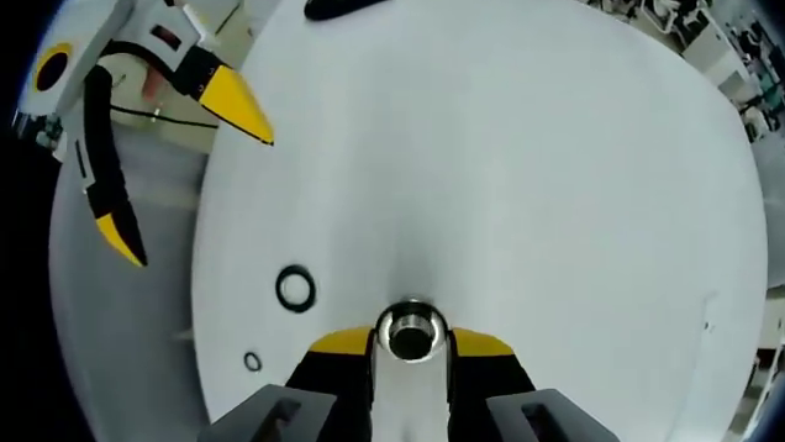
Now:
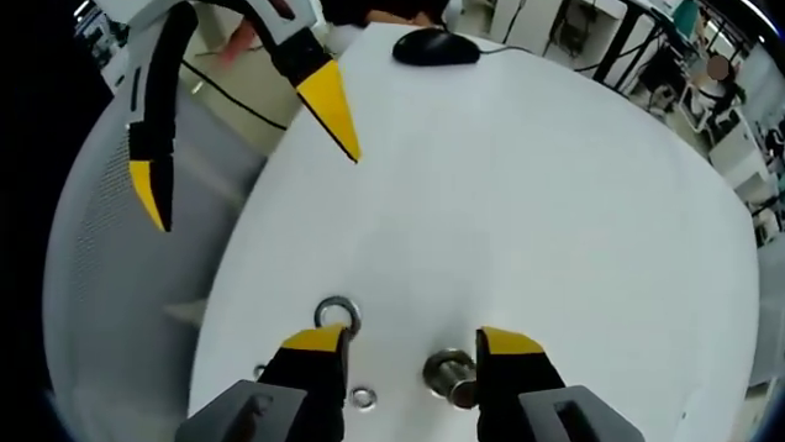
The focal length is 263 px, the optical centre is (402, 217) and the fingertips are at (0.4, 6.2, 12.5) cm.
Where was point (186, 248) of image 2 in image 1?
[162, 268]
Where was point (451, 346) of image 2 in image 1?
[417, 294]
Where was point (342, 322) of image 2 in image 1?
[302, 291]
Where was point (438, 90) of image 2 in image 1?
[357, 35]
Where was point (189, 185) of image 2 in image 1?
[150, 216]
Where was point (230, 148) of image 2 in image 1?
[174, 162]
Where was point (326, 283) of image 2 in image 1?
[281, 255]
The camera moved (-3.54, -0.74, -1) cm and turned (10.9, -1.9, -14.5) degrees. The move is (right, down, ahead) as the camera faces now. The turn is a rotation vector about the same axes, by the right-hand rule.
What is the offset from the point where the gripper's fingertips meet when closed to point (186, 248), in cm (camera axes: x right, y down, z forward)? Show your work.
In image 1: (162, 268)
Lens distortion: too large to triangulate
Estimated depth: about 17.8 cm
Right of the camera: about -19.6 cm
Down from the camera: about 2.9 cm
Offset = (right, down, depth) - fingertips = (-19.6, 2.9, 17.8) - (0.4, 6.2, 12.5) = (-20.0, -3.3, 5.3) cm
Between the fingers? no
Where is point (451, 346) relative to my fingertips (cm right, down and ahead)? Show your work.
In image 1: (417, 294)
Lens distortion: too large to triangulate
Estimated depth: about 16.8 cm
Right of the camera: about 3.5 cm
Down from the camera: about 9.2 cm
Offset = (right, down, depth) - fingertips = (3.5, 9.2, 16.8) - (0.4, 6.2, 12.5) = (3.1, 3.0, 4.3) cm
Between the fingers? no
